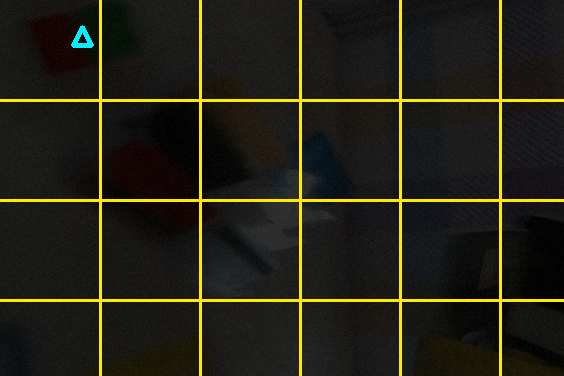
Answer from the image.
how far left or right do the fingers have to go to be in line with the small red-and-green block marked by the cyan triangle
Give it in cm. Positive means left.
13.5
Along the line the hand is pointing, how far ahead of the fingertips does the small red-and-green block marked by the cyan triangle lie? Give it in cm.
21.0
